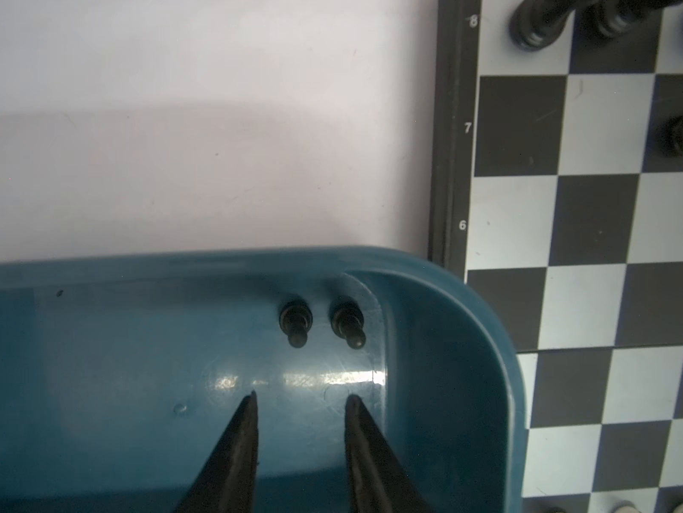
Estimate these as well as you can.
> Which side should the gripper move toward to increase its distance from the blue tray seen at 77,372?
right
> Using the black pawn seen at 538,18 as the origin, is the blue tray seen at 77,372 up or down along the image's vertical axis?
down
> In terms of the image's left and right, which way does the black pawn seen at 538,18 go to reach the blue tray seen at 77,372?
left
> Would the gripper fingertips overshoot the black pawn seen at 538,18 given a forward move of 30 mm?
no
